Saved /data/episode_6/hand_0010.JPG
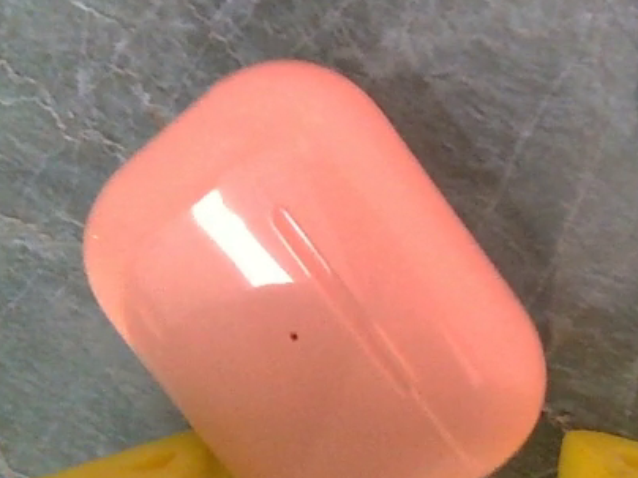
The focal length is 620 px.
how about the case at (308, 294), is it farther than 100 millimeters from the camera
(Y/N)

N

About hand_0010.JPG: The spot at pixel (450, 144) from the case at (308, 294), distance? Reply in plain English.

As the crow flies, the spot at pixel (450, 144) to the case at (308, 294) is 30 millimeters.

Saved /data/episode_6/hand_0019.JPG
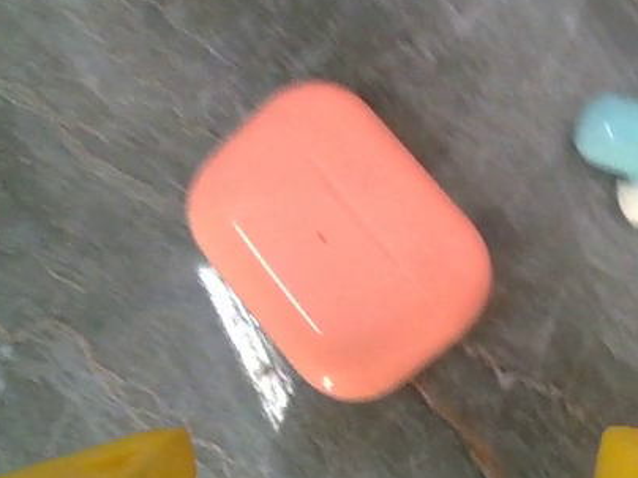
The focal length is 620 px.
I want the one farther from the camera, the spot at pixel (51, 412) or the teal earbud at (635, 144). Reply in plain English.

Between the teal earbud at (635, 144) and the spot at pixel (51, 412), the one that lies farther from the camera is the spot at pixel (51, 412).

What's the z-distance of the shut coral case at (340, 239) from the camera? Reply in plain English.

The depth of the shut coral case at (340, 239) is 116 millimeters.

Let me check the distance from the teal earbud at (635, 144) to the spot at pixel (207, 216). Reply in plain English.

The teal earbud at (635, 144) and the spot at pixel (207, 216) are 82 millimeters apart.

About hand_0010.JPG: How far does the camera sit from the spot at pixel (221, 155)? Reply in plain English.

Seen from the camera, the spot at pixel (221, 155) lies at a depth of 74 millimeters.

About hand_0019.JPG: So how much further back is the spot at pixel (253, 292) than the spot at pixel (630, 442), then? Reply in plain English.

The offset in depth of the spot at pixel (253, 292) relative to the spot at pixel (630, 442) is 41 millimeters.

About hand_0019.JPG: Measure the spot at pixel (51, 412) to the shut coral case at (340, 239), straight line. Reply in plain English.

Taking depth into account, the spot at pixel (51, 412) and the shut coral case at (340, 239) are 87 millimeters apart.

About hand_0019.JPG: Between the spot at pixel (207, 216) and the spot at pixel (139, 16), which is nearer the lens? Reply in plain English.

Between the spot at pixel (139, 16) and the spot at pixel (207, 216), the one more in the foreground is the spot at pixel (207, 216).

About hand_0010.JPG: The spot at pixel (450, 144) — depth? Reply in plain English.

Measured from the camera, the spot at pixel (450, 144) is 85 millimeters away.

